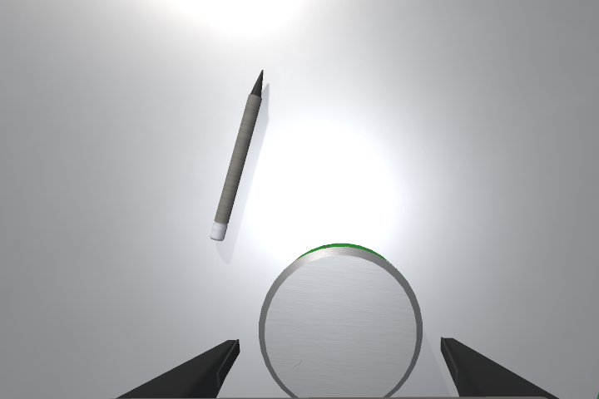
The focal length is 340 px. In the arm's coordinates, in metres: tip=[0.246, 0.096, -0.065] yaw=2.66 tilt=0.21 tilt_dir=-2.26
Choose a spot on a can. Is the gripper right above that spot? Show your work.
Can: at (340, 325)
Spot straight below the gripper: (339, 331)
Gap right in the picture ≈ 0.001 m
Gap up in the picture ≈ 0.003 m
Picture right, in the arm's axes = (cos(yaw), sin(yaw)) = (cos(2.66), sin(2.66)) = (-0.886, 0.463)
Picture up, in the arm's axes = (-sin(yaw), cos(yaw)) = (-0.463, -0.886)
Move = gap right × picture right + gap up × picture up = 0.001 × (-0.886, 0.463) + 0.003 × (-0.463, -0.886) = (-0.002, -0.002) m
Goal = tip + move = (0.246, 0.096) + (-0.002, -0.002) = (0.244, 0.094) m
Distance to move = √((-0.002)² + (-0.002)²) = 0.003 m
Lined up (within 0.02 m)? 0.003 < 0.02, so yes
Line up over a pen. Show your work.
Pen: at (237, 161)
Spot straight below the gripper: (339, 331)
Gap right in the picture ≈ -0.058 m
Gap up in the picture ≈ 0.092 m
Picture right, in the arm's axes = (cos(yaw), sin(yaw)) = (cos(2.66), sin(2.66)) = (-0.886, 0.463)
Picture up, in the arm's axes = (-sin(yaw), cos(yaw)) = (-0.463, -0.886)
Move = gap right × picture right + gap up × picture up = -0.058 × (-0.886, 0.463) + 0.092 × (-0.463, -0.886) = (0.009, -0.108) m
Goal = tip + move = (0.246, 0.096) + (0.009, -0.108) = (0.255, -0.012) m
Distance to move = √(0.009² + (-0.108)²) = 0.108 m
Lined up already (within 0.02 m)? 0.108 ≥ 0.02, so no
